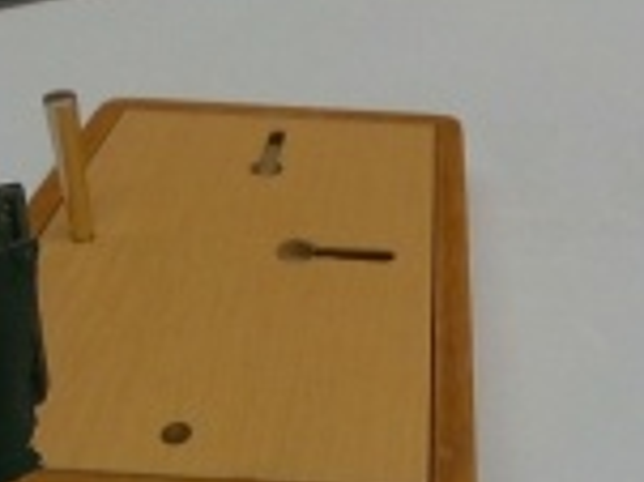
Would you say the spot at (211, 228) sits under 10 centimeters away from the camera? No
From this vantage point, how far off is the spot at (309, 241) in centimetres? 24.9 centimeters
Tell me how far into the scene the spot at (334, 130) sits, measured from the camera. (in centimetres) 30.2 centimeters
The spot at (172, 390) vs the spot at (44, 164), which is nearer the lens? The spot at (172, 390)
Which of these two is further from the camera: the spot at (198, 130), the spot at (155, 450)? The spot at (198, 130)
